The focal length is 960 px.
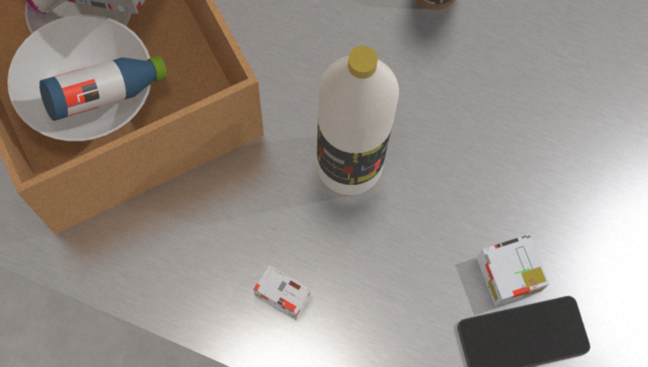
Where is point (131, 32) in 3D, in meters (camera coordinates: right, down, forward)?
(-0.247, -0.194, 1.236)

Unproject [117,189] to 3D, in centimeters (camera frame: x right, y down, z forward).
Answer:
(-25.9, 0.8, 120.9)

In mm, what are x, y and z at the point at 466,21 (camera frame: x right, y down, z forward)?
(200, -226, 1349)

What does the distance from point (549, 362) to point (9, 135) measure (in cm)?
72.2

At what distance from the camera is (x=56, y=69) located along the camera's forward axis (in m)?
1.261

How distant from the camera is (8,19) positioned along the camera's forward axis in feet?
4.372

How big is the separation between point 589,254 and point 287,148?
16.39 inches

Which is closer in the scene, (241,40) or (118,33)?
(118,33)

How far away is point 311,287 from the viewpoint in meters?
1.222

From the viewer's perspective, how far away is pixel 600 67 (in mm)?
1329

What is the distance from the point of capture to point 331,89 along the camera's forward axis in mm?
1033

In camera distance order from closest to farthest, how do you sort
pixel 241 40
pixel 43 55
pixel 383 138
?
1. pixel 383 138
2. pixel 43 55
3. pixel 241 40

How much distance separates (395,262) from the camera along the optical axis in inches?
48.60

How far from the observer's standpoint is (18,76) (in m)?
1.222

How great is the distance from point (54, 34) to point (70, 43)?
24mm

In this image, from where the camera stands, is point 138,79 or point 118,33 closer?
point 138,79

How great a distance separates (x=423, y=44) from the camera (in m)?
1.336

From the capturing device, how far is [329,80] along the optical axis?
103.7 cm

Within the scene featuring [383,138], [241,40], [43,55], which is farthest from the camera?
[241,40]

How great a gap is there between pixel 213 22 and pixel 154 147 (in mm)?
172

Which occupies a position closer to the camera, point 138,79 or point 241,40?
point 138,79

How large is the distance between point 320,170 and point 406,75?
19.3 cm

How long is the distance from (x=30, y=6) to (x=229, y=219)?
39.9 centimetres
